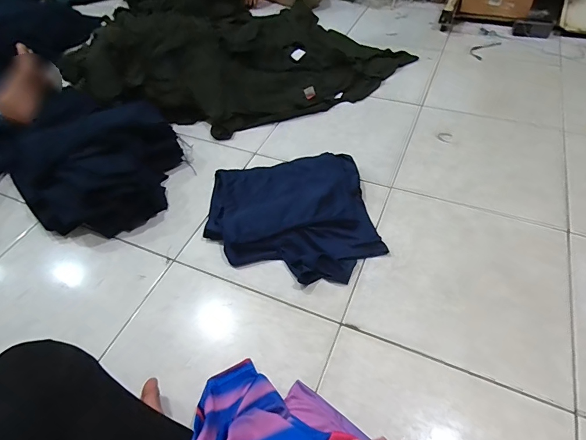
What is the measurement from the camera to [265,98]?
1124mm

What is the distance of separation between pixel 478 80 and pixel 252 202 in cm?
86.1

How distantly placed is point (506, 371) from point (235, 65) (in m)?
1.093

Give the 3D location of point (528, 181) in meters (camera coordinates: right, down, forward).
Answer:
(0.562, -0.091, 0.857)

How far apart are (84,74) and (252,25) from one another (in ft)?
2.010

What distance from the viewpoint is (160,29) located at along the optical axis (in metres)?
1.118

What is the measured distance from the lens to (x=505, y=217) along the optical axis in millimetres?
805

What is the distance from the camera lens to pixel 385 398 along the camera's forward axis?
24.20 inches

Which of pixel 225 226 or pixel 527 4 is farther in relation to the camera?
pixel 527 4

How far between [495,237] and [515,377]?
29.1cm

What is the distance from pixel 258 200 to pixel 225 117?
0.358 metres

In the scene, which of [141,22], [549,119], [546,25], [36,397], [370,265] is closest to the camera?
[36,397]

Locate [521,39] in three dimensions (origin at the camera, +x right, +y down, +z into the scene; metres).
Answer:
(0.861, -0.679, 1.352)

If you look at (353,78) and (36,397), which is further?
(353,78)

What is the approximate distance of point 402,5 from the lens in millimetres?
1614

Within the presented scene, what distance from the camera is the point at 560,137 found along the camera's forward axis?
36.93 inches

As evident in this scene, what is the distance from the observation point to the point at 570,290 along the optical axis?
0.696 meters

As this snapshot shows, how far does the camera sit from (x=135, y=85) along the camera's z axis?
1061 mm

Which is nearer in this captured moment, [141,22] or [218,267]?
[218,267]

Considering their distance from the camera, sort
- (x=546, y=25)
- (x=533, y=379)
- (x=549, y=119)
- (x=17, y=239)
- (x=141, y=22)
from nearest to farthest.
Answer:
(x=533, y=379), (x=17, y=239), (x=549, y=119), (x=141, y=22), (x=546, y=25)

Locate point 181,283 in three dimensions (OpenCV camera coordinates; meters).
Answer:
(-0.244, 0.137, 0.780)

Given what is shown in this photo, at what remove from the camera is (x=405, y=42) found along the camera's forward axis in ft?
4.537

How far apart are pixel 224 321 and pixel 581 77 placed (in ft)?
4.251
